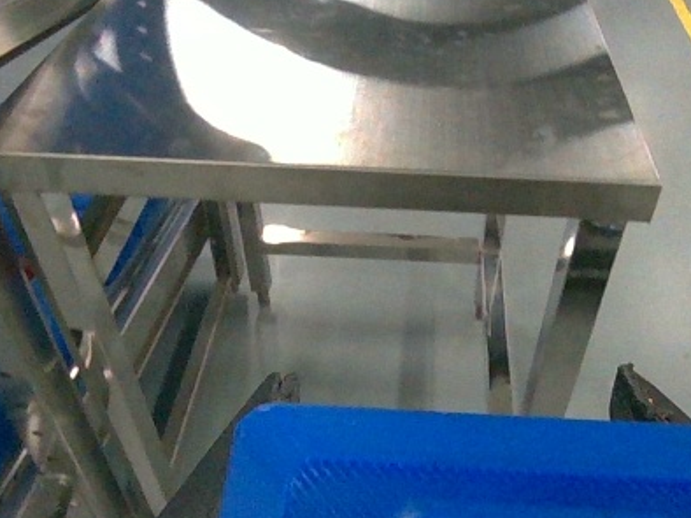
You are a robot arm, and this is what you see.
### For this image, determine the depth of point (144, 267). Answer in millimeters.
1202 mm

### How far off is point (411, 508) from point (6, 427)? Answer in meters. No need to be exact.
0.92 m

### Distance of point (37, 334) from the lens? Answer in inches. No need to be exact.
28 in

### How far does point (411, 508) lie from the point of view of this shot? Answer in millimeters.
60 mm

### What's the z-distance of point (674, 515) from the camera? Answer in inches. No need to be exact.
2 in

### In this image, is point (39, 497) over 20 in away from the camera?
Yes

